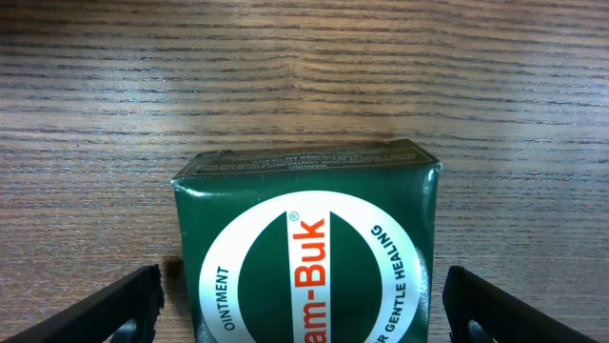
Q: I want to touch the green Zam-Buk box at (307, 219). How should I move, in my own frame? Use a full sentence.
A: To land the fingertips on the green Zam-Buk box at (307, 219), translate the gripper 0 inches to the right, 1 inch up and 0 inches back.
